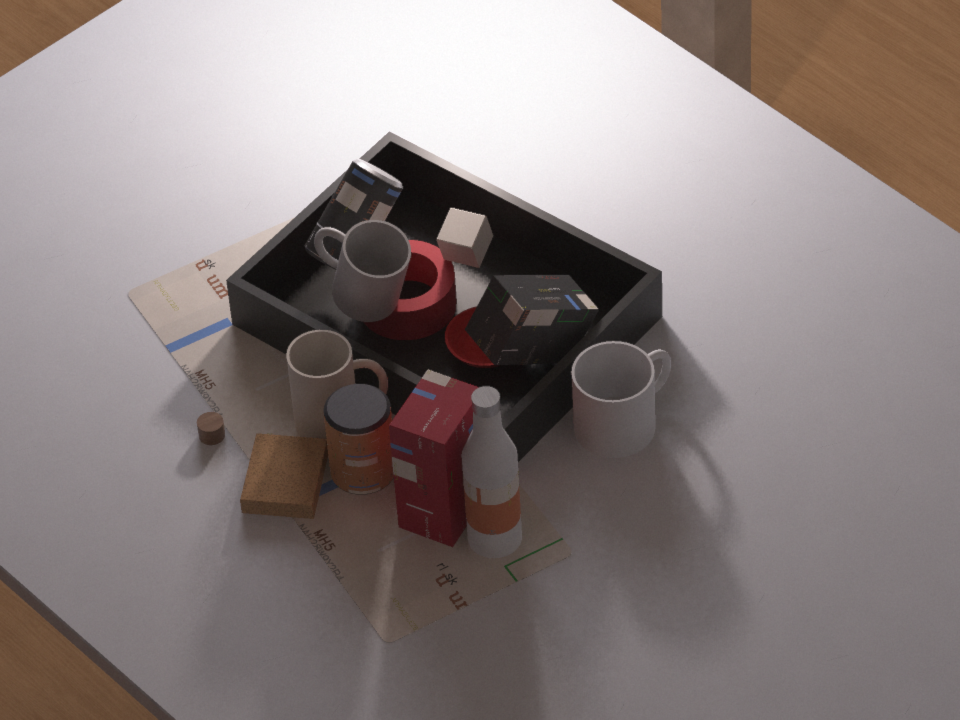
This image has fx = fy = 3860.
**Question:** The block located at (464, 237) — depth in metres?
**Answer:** 4.43 m

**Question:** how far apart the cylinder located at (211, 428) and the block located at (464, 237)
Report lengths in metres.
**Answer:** 0.37 m

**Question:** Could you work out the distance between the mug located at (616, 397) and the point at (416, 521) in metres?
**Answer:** 0.30 m

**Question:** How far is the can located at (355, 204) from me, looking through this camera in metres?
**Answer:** 4.43 m

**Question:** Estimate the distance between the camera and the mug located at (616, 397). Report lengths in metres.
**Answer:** 4.38 m

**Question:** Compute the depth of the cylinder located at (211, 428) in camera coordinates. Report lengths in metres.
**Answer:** 4.35 m

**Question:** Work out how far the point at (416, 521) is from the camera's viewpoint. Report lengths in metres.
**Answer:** 4.25 m

